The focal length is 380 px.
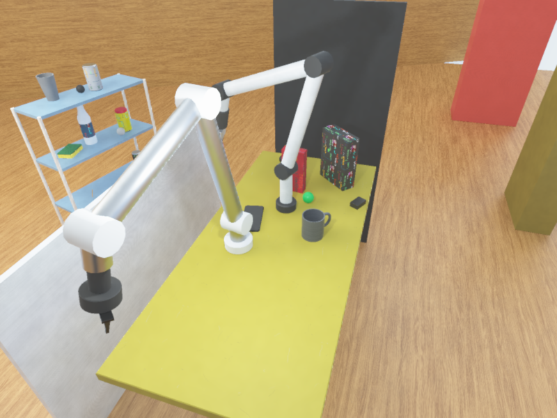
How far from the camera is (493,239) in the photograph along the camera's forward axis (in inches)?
85.82

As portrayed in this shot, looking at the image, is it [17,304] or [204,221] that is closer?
[17,304]

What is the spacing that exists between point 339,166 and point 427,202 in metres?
1.277

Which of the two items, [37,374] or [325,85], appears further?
[325,85]

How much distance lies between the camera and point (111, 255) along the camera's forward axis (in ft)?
2.210

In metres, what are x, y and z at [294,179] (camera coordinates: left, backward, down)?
(-0.060, -1.451, -0.113)

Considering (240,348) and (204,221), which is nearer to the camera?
(240,348)

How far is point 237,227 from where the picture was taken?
3.724 ft

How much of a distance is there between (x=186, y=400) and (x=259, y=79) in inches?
34.63

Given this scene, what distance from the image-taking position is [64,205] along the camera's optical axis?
6.589 feet

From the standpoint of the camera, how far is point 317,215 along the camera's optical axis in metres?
1.260

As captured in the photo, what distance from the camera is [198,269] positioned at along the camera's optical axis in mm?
1147

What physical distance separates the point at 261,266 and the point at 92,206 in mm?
541

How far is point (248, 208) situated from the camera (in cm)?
138.2

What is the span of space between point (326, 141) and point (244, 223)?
53.3cm

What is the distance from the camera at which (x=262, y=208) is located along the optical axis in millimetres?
1382

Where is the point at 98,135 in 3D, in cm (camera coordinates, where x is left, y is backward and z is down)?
(99.5, -209.4, -40.6)
